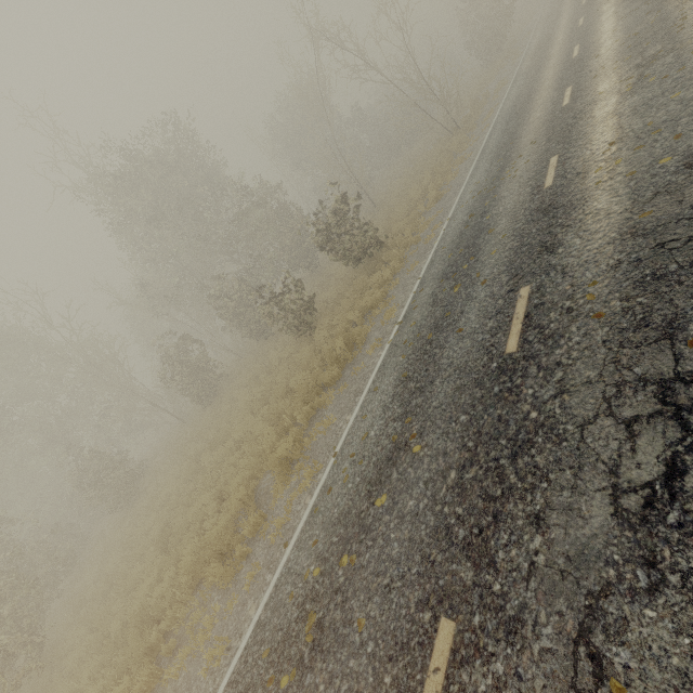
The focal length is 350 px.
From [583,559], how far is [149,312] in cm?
2539

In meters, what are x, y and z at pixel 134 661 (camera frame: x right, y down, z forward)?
(-4.46, 6.63, 7.30)

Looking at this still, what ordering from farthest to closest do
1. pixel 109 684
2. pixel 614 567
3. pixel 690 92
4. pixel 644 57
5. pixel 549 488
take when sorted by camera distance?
pixel 644 57, pixel 109 684, pixel 690 92, pixel 549 488, pixel 614 567

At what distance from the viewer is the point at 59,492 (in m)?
25.8

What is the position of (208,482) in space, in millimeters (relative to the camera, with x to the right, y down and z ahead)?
(-4691, 4617, 11773)

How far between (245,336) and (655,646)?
72.0 ft

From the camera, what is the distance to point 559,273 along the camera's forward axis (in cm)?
559

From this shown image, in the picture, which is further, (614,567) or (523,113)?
(523,113)

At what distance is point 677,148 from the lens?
5551mm

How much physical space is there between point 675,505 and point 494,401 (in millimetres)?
2186

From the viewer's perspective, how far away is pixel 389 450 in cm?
584

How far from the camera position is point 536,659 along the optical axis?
108 inches

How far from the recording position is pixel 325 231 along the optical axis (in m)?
15.0

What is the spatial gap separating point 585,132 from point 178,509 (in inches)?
655

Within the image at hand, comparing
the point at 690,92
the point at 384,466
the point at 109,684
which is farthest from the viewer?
the point at 109,684

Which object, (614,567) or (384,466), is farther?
(384,466)

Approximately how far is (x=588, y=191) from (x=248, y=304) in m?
17.3

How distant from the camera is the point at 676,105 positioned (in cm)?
636

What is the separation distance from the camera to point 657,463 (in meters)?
3.02

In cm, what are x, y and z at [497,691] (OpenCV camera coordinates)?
(122, 277, 279)

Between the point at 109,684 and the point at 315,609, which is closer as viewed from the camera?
the point at 315,609

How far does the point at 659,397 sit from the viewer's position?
11.0 ft
